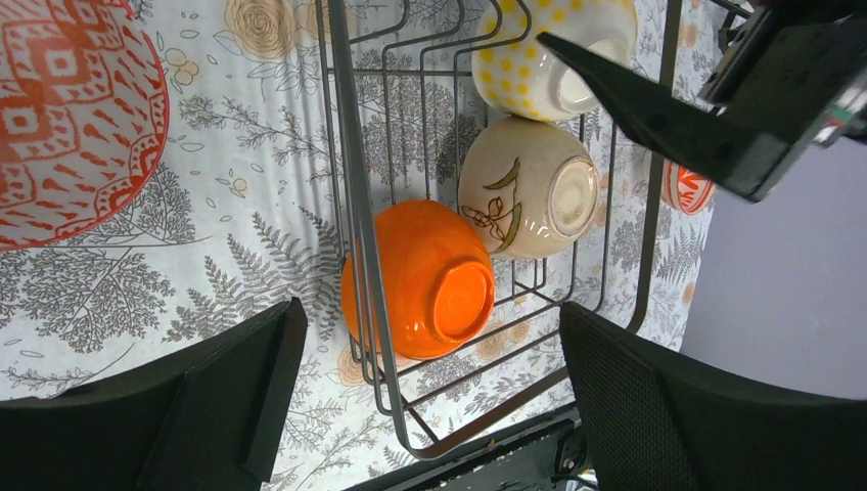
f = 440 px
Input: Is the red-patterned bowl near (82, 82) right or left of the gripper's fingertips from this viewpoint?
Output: left
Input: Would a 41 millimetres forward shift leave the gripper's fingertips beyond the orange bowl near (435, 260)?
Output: no
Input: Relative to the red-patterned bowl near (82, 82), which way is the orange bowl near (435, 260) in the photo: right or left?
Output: right
